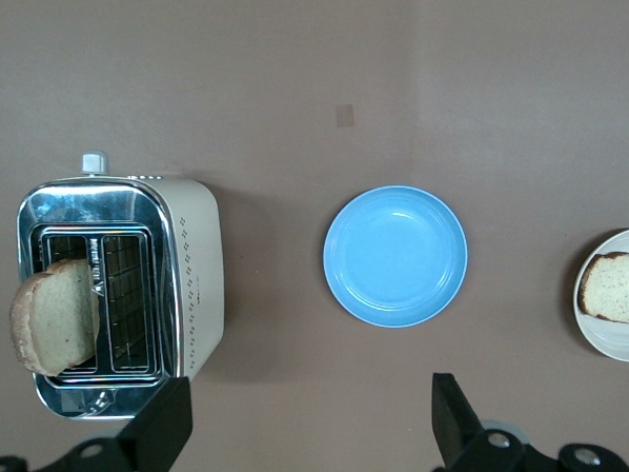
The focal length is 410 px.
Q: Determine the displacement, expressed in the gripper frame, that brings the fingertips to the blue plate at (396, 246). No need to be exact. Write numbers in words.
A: right by nine centimetres / up by zero centimetres / forward by forty-one centimetres
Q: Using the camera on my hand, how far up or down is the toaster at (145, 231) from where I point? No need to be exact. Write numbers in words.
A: up by four centimetres
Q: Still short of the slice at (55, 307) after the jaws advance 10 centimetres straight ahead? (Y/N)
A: Y
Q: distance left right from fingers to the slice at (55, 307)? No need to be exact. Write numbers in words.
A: left by twenty-six centimetres
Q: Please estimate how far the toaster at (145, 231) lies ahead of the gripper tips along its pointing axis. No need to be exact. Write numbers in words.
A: twenty-three centimetres
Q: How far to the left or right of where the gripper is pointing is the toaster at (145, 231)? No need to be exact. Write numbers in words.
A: left by eighteen centimetres
